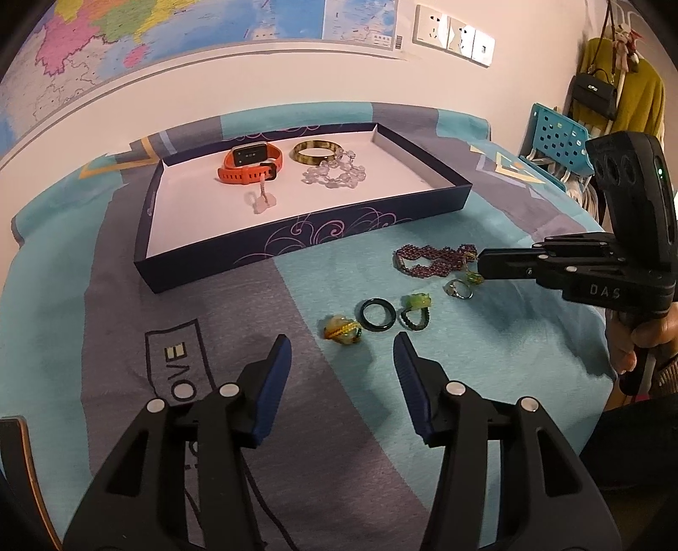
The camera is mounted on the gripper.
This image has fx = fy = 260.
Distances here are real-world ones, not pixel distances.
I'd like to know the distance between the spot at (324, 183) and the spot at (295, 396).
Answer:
20.4 centimeters
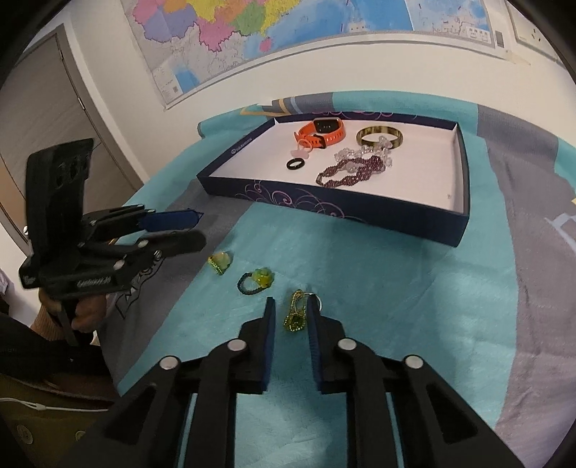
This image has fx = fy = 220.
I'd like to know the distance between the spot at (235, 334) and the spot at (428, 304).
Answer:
12.7 centimeters
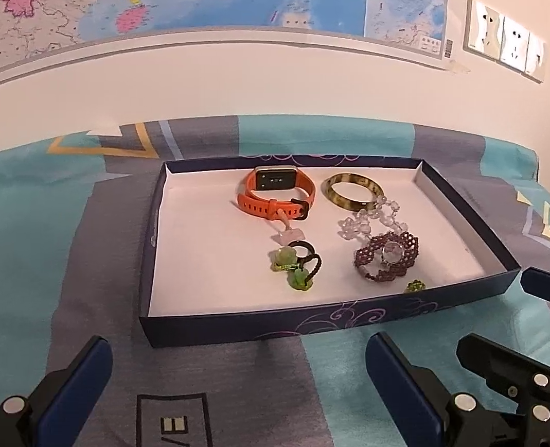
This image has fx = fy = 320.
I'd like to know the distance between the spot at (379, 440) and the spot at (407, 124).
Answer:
40.8 centimeters
